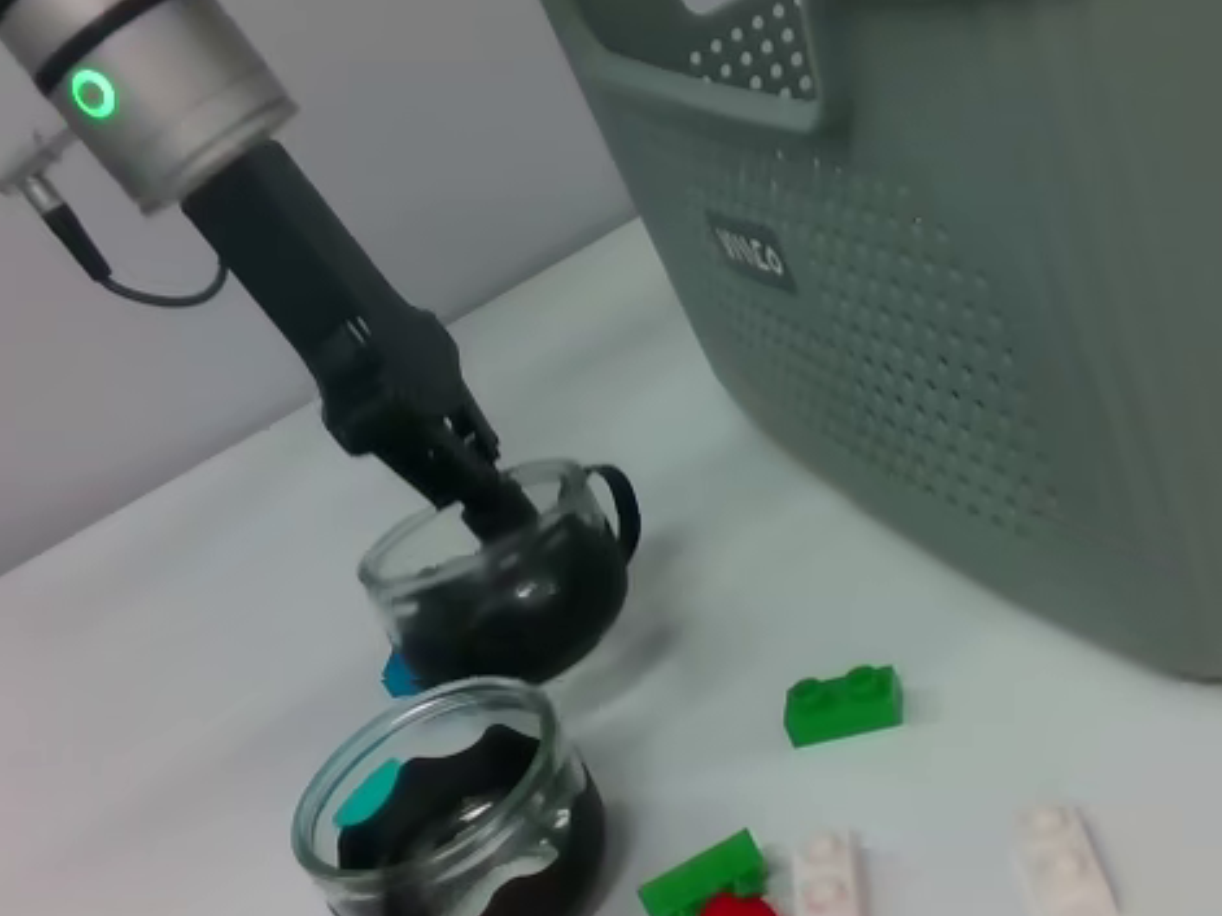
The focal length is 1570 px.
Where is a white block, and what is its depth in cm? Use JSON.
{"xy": [831, 914], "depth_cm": 36.9}
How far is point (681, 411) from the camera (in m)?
0.65
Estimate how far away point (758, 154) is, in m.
0.42
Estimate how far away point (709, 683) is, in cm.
48.3
